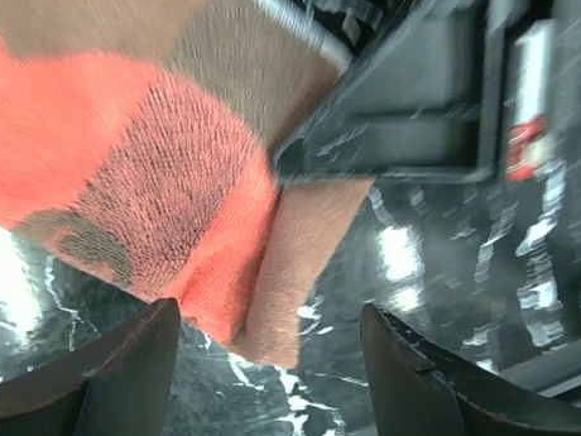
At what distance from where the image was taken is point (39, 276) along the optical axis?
0.195m

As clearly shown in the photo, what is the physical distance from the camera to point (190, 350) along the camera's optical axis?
0.724 ft

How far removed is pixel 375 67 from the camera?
0.183 meters

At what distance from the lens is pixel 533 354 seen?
0.957 feet

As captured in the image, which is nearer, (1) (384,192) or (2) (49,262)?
(2) (49,262)

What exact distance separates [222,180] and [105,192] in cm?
4.5

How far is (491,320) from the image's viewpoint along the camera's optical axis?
27.7 cm

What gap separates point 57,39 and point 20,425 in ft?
0.486

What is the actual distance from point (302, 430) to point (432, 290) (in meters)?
0.100

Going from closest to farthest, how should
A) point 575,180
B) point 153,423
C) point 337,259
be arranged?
point 153,423 < point 337,259 < point 575,180

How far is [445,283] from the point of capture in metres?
0.262

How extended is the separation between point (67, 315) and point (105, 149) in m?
0.074

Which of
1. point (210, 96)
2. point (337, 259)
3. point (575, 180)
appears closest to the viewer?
point (210, 96)

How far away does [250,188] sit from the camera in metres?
0.202

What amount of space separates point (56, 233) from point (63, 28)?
0.071 m

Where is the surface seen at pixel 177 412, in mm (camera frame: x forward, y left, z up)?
(223, 53, -91)

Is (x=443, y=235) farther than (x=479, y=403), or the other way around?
(x=443, y=235)

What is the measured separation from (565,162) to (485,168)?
0.408 ft

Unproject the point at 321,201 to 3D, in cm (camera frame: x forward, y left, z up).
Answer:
(20.9, -1.3, 0.7)

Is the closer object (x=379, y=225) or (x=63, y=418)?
(x=63, y=418)

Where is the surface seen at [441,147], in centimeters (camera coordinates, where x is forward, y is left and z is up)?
(19.3, -5.8, 2.7)

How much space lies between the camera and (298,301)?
0.677 feet

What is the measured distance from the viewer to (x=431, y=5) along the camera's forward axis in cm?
16.9
